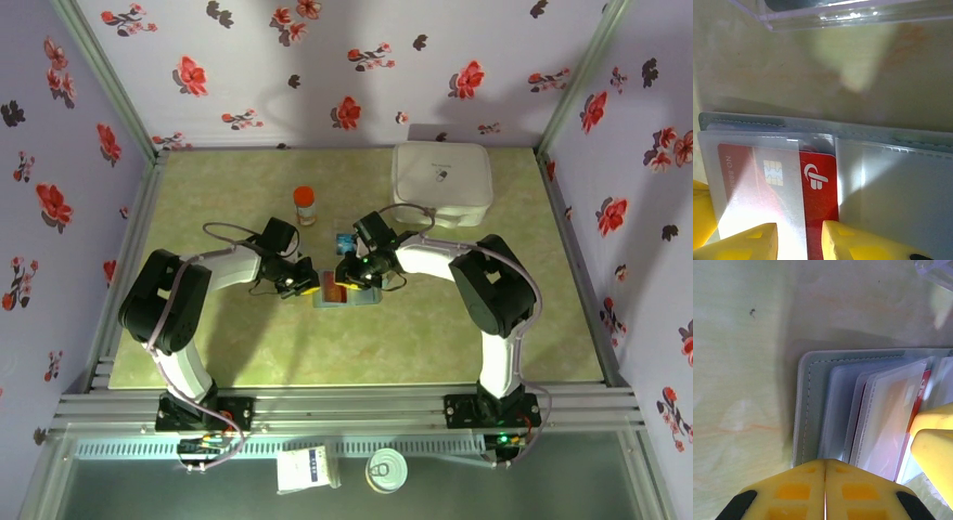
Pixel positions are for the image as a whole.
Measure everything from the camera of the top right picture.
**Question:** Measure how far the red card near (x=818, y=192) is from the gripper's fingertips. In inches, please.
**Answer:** Distance is 0.8 in.

